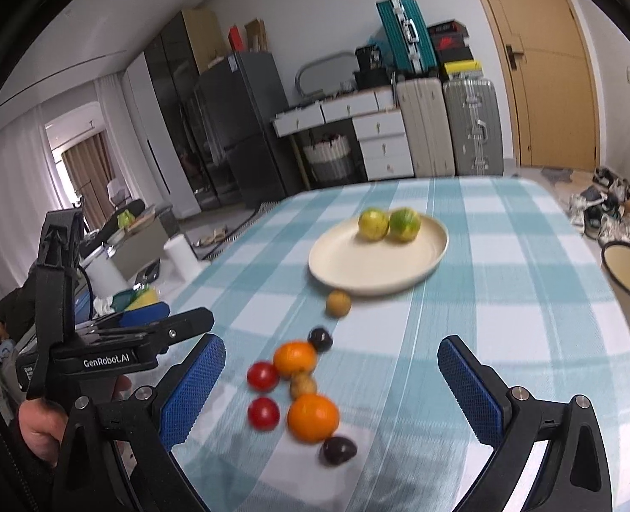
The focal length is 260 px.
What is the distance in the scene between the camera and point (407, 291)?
0.299m

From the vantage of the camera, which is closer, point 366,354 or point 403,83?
point 366,354

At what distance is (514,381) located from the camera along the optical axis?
15.4cm

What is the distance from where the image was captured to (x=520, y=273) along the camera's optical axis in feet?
0.814

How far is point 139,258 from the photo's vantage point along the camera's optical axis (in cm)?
120.2

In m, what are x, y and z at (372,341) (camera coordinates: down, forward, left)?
(0.088, 0.253, -0.059)

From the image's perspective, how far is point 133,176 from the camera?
290.5cm

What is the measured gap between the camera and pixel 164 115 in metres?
2.633

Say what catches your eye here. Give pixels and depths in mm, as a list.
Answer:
- small brown fruit [304, 384]: 209 mm
- plate [362, 270]: 355 mm

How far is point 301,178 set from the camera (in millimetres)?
2543

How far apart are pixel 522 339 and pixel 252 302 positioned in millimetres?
355

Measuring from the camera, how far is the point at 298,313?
0.327 m

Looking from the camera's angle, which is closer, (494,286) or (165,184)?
(494,286)

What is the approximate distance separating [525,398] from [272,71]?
9.432ft

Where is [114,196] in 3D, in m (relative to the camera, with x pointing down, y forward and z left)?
(-1.041, 3.359, 3.423)

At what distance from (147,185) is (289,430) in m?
3.976

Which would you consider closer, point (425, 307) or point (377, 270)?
point (425, 307)

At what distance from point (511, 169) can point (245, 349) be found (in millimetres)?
2581
